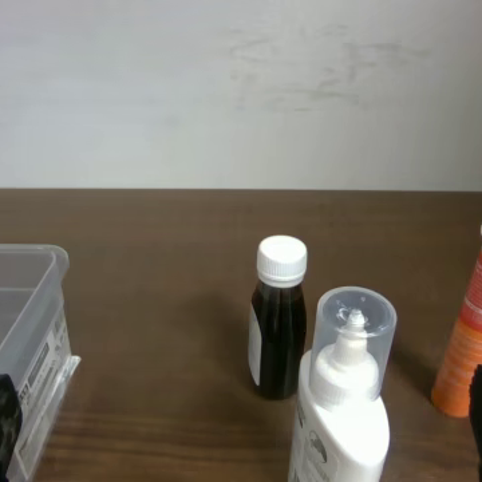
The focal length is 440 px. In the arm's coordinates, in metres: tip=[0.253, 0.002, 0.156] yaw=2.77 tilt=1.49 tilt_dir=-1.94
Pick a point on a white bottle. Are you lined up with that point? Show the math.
White bottle: at (342, 435)
Spot straight below the gripper: below the picture
Offset right in the picture ~ 0.046 m
Offset up in the picture ~ 0.045 m
Picture right, in the arm's axes = (cos(yaw), sin(yaw)) = (cos(2.77), sin(2.77)) = (-0.932, 0.363)
Picture up, in the arm's axes = (-sin(yaw), cos(yaw)) = (-0.363, -0.932)
Move = offset right * picture right + offset up * picture up = 0.046 * (-0.932, 0.363) + 0.045 * (-0.363, -0.932) = (-0.059, -0.025) m
New position = tip + move = (0.253, 0.002) + (-0.059, -0.025) = (0.194, -0.023) m
Distance to move = sqrt((-0.059)**2 + (-0.025)**2) = 0.064 m
Lined up (within 0.02 m)? 0.064 >= 0.02, so no
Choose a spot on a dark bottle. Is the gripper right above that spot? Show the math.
Dark bottle: at (276, 319)
Spot straight below the gripper: below the picture
Offset right in the picture ~ 0.031 m
Offset up in the picture ~ 0.146 m
Picture right, in the arm's axes = (cos(yaw), sin(yaw)) = (cos(2.77), sin(2.77)) = (-0.932, 0.363)
Picture up, in the arm's axes = (-sin(yaw), cos(yaw)) = (-0.363, -0.932)
Move = offset right * picture right + offset up * picture up = 0.031 * (-0.932, 0.363) + 0.146 * (-0.363, -0.932) = (-0.082, -0.125) m
New position = tip + move = (0.253, 0.002) + (-0.082, -0.125) = (0.171, -0.123) m
Distance to move = sqrt((-0.082)**2 + (-0.125)**2) = 0.149 m
Lined up (within 0.02 m)? 0.149 >= 0.02, so no
